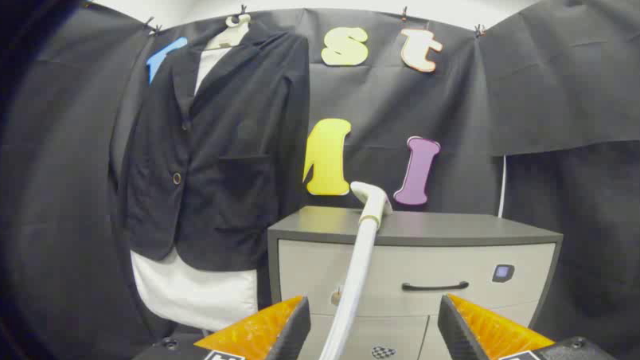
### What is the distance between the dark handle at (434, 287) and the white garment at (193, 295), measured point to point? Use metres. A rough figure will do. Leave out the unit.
0.45

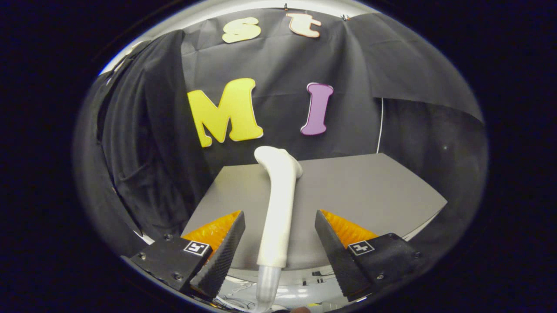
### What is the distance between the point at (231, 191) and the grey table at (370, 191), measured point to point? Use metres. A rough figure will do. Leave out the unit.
0.28

